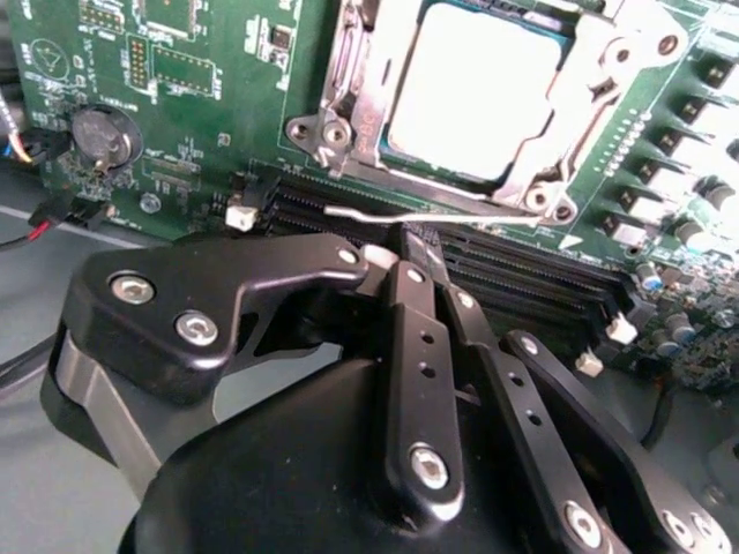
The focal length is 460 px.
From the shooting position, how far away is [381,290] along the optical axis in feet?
0.386

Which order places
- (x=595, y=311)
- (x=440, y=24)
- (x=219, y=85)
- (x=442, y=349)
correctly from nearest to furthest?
(x=442, y=349) → (x=440, y=24) → (x=219, y=85) → (x=595, y=311)

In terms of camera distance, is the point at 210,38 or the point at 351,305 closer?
the point at 351,305

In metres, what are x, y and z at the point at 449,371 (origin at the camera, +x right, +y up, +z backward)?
(0.015, -0.018, -0.087)

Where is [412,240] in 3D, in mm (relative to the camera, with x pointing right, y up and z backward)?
(14, 11, -146)

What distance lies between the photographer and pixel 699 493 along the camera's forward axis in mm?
164

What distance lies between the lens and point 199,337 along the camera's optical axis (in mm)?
71

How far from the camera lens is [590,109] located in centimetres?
13.3

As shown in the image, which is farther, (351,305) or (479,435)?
(351,305)

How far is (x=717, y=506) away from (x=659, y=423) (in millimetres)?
31

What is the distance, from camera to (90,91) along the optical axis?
15.3cm

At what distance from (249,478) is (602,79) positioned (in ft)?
0.441

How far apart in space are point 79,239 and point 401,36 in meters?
0.144

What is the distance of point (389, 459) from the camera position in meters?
0.062

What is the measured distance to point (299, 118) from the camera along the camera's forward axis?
148mm

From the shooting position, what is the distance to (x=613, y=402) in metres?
0.189

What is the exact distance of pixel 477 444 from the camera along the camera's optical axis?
0.081 m

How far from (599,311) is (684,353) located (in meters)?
0.054

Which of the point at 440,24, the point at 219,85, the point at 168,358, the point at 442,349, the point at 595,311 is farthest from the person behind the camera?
the point at 595,311

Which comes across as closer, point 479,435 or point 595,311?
point 479,435

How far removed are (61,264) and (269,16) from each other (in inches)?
4.59

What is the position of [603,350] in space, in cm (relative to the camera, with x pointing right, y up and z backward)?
(8.9, -2.9, -17.1)

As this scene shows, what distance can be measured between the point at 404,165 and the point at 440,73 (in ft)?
0.106
